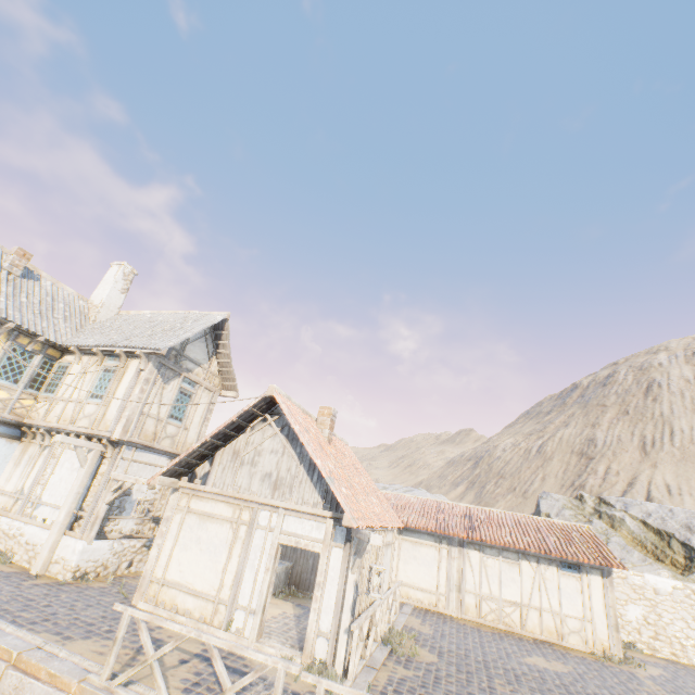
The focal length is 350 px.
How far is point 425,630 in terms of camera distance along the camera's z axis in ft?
39.0

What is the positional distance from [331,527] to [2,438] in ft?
42.1

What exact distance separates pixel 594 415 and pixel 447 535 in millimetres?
59474

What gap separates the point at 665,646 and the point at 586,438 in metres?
46.7

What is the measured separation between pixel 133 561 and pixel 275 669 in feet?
24.8

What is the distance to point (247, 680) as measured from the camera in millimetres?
4926

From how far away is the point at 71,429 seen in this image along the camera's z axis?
39.0 ft

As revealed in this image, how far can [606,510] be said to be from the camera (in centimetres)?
2305

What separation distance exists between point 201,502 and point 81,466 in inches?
180

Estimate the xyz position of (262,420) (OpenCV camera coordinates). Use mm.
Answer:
(-2578, 2216, 10508)

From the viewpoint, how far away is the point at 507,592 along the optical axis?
565 inches

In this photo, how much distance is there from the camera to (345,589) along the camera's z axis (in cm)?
793

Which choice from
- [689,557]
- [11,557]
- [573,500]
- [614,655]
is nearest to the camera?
[11,557]

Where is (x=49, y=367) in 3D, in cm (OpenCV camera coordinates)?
(-1154, 78, 1345)

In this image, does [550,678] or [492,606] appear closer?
[550,678]

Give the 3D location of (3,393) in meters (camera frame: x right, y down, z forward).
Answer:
(-12.02, 1.61, 12.15)

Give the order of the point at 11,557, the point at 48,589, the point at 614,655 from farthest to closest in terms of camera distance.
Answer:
the point at 614,655, the point at 11,557, the point at 48,589

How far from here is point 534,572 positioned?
14.4m

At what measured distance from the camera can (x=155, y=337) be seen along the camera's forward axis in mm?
13141

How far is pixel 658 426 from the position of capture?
4966cm

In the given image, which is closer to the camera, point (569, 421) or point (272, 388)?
point (272, 388)

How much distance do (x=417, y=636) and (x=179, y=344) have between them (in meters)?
13.2

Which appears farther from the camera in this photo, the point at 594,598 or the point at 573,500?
the point at 573,500
